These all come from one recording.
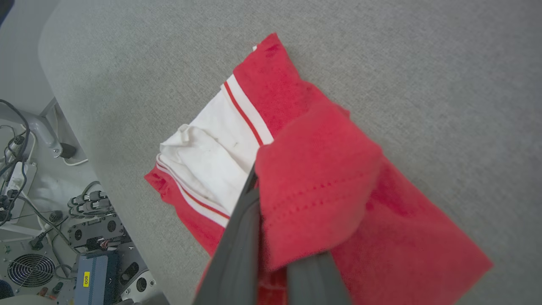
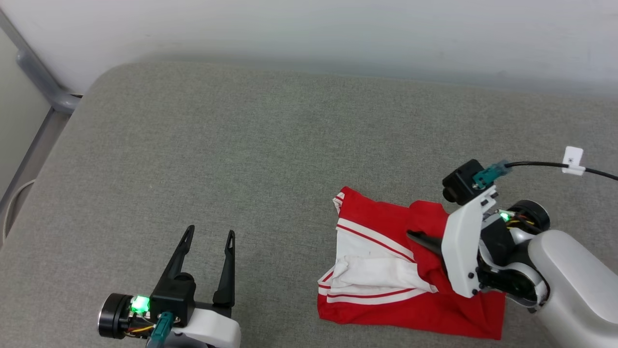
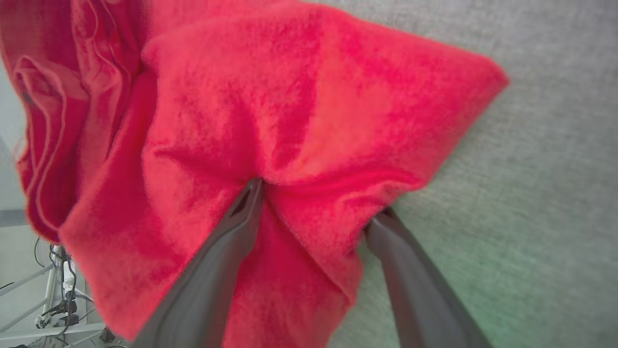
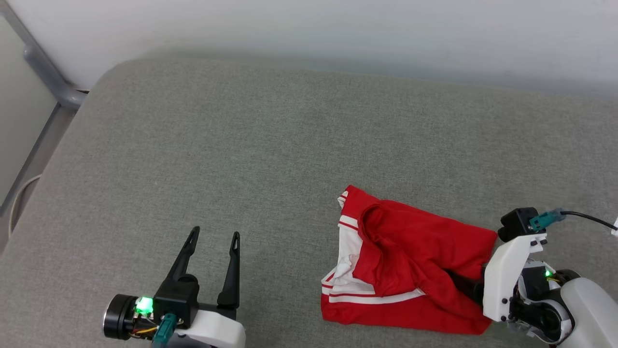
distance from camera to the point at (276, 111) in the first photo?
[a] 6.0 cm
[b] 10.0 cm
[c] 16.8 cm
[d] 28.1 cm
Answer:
[c]
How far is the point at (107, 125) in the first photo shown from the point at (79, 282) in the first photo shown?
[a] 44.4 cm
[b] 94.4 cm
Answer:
[a]
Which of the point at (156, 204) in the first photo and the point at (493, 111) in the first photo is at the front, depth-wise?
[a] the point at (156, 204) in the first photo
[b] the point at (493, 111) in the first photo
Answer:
[b]
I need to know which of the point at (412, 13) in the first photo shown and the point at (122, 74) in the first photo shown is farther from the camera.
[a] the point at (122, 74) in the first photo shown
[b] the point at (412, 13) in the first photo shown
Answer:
[a]
